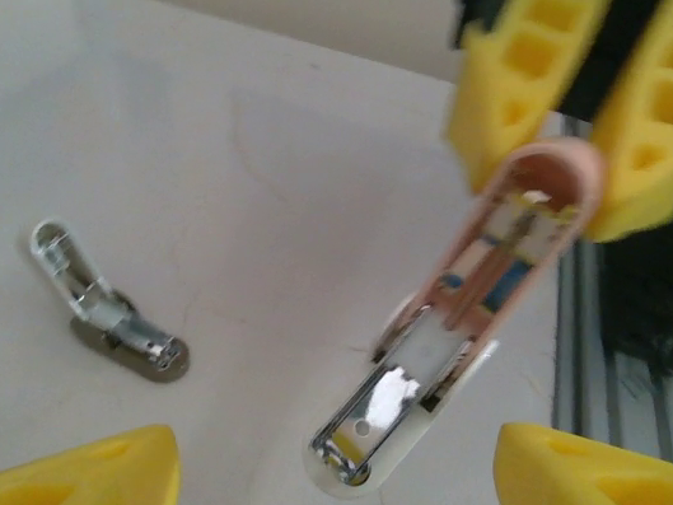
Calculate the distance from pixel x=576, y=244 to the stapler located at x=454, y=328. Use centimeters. 32.5 cm
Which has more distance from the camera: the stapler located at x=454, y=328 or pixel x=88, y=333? pixel x=88, y=333
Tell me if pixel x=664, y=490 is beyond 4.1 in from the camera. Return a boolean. false
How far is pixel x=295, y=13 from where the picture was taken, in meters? 0.688 m
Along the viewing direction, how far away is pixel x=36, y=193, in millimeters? 368 mm
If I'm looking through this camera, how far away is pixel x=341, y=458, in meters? 0.139 m
